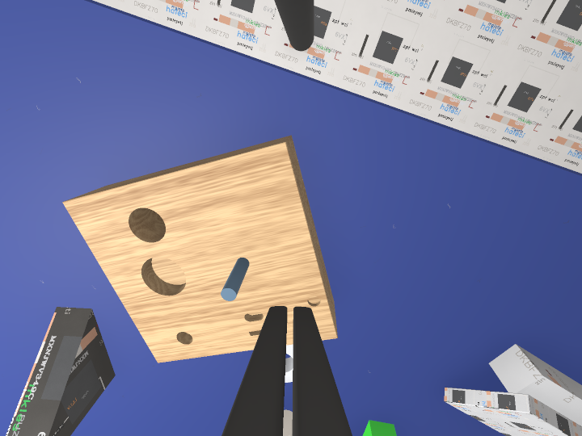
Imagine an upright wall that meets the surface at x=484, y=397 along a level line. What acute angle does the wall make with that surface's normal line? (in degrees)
90°.
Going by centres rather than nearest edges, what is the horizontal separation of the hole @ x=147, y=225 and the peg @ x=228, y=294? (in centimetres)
8.1 cm.
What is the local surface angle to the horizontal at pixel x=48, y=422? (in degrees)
46°.
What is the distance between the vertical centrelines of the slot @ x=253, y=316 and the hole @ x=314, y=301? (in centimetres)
5.6 cm.
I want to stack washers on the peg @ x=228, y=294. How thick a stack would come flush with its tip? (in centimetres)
4.0 cm.
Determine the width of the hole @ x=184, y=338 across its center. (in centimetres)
1.6 cm.
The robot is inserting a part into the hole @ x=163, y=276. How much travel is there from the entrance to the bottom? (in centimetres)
1.6 cm.
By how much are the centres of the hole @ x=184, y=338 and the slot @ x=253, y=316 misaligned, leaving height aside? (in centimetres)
7.4 cm.
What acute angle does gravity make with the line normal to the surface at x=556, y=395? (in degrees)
0°.
